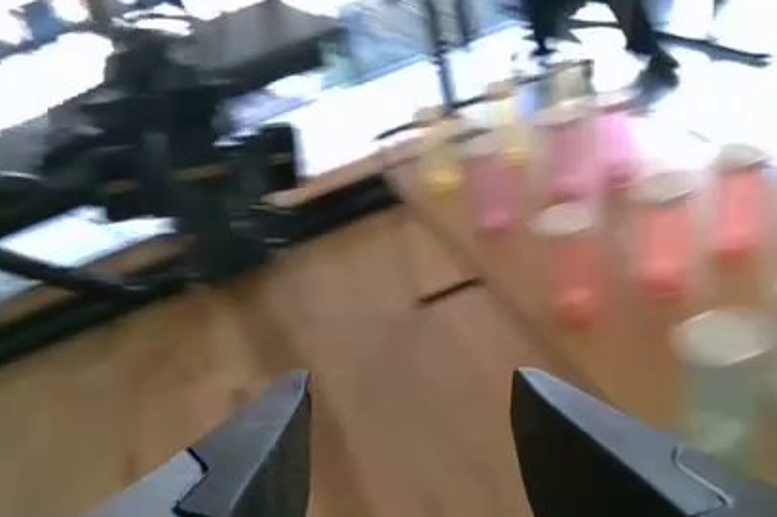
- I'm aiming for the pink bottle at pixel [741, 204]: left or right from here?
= right
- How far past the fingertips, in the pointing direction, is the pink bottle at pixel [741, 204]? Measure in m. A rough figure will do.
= 0.21
